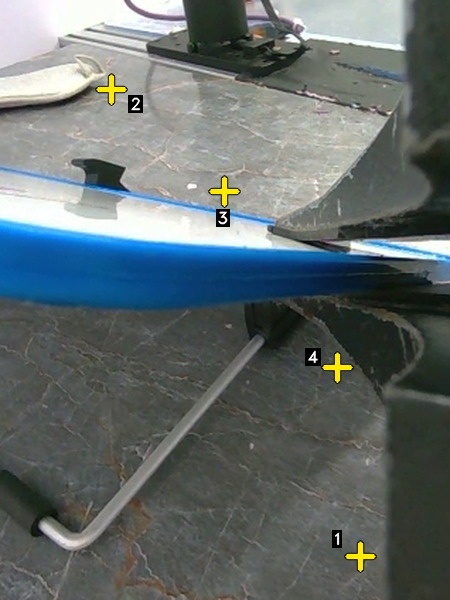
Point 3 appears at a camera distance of 34.1 cm.
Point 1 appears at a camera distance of 16.5 cm.
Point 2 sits 53.2 cm from the camera.
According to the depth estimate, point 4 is 22.1 cm from the camera.
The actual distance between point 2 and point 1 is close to 48.6 cm.
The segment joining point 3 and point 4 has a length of 15.8 cm.
